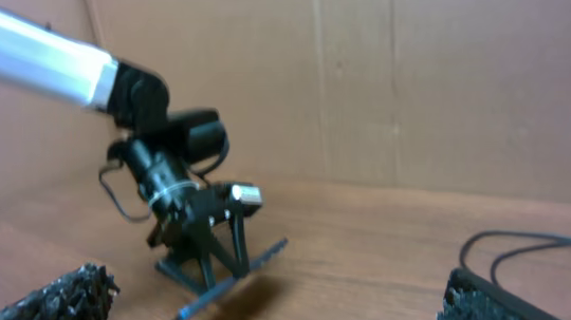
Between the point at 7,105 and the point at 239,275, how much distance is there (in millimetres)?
870

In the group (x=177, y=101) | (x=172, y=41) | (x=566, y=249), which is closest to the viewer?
(x=566, y=249)

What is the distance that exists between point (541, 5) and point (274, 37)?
42.9cm

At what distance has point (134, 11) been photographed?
0.851m

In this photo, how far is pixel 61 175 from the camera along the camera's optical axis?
970mm

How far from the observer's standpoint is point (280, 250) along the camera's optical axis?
504 mm

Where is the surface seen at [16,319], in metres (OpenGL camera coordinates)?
(-0.050, -0.030, -0.062)

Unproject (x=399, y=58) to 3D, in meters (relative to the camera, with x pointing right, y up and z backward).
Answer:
(0.191, 0.171, -0.577)

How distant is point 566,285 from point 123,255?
601 mm

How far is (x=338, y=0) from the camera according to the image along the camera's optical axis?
1.954ft

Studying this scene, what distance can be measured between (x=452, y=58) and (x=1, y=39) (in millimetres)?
566

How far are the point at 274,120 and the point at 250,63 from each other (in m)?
0.132

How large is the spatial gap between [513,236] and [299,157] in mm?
407

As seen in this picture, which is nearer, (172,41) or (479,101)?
(479,101)

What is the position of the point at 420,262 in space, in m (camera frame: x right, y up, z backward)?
(0.173, -0.132, -0.443)

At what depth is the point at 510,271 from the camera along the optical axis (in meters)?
0.403

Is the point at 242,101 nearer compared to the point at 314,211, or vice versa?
the point at 314,211

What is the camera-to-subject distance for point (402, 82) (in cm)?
58.8

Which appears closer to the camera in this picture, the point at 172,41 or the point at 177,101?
the point at 172,41

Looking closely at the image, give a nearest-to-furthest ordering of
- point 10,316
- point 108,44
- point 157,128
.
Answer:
point 10,316 < point 157,128 < point 108,44

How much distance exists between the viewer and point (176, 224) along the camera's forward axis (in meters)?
0.339

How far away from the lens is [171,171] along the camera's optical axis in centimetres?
37.6

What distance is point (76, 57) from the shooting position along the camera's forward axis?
31.7cm
